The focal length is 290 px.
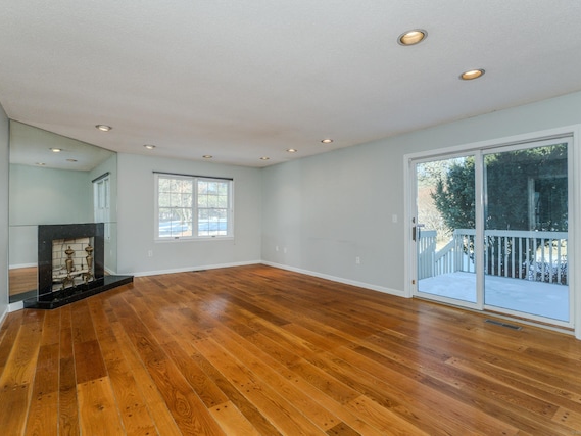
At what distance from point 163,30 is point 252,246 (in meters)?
5.74

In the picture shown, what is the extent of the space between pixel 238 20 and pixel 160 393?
2.49 metres

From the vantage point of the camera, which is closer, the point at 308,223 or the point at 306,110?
the point at 306,110

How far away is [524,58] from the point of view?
2286 mm

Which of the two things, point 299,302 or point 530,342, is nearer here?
point 530,342

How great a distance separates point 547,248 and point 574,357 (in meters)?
1.18

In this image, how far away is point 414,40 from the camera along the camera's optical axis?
203 centimetres

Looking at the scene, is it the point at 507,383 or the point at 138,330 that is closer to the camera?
the point at 507,383

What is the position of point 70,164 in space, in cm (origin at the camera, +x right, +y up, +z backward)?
(-347, 84, -462)

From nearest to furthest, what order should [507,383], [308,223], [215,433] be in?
[215,433]
[507,383]
[308,223]

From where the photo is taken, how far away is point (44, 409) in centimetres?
181

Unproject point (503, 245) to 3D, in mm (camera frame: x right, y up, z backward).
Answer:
(2553, -329, -3511)

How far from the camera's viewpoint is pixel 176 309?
12.3 feet

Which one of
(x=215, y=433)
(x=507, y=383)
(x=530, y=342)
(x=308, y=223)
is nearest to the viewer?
(x=215, y=433)

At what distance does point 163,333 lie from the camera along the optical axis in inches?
118

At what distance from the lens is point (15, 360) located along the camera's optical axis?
8.00ft

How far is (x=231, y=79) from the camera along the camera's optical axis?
260 cm

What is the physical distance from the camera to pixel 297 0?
1.66 metres

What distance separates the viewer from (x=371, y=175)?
15.8ft

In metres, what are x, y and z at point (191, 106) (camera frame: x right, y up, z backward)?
(-1.10, 1.24, -3.26)

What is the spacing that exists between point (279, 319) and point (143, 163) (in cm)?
432

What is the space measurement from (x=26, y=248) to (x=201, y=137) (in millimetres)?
2772

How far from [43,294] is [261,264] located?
4.14m
